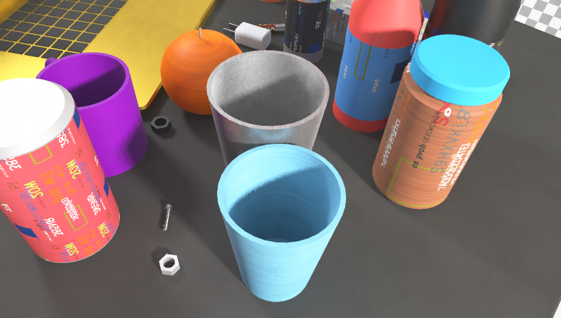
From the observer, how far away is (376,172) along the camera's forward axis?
0.36 m

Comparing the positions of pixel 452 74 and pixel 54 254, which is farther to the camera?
pixel 54 254

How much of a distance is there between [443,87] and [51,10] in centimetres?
46.6

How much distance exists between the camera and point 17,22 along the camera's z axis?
0.49 m

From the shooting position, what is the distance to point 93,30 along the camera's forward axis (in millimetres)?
487

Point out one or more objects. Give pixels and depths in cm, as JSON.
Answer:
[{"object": "nut", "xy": [168, 260], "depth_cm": 31.6}, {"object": "charger", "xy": [250, 35], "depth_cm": 48.7}, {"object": "bolt", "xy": [168, 210], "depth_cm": 34.3}, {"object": "cup", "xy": [280, 212], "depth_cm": 31.1}]

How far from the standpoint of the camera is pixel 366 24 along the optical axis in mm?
339

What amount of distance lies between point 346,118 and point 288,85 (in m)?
0.10

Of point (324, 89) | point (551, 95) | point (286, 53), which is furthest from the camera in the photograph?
point (551, 95)

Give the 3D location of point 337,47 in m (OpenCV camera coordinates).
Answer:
(0.067, -0.133, 0.510)

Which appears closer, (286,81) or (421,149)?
(421,149)

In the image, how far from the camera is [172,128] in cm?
40.9

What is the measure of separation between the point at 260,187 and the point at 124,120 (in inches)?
5.15

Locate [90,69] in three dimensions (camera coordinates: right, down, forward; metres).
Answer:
(-0.161, -0.075, 0.364)

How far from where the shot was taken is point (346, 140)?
40.9 centimetres

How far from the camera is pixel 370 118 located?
0.41 metres

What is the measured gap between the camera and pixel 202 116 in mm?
422

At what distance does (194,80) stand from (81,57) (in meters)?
0.09
